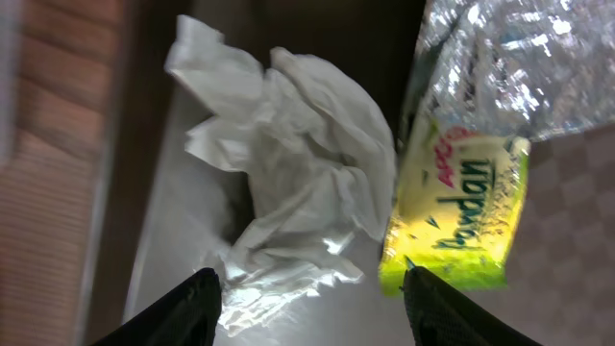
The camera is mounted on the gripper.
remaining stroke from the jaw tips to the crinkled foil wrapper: 1.5 in
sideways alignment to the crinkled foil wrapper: Right by 2.7 in
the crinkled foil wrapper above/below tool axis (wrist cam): Up by 2.2 in
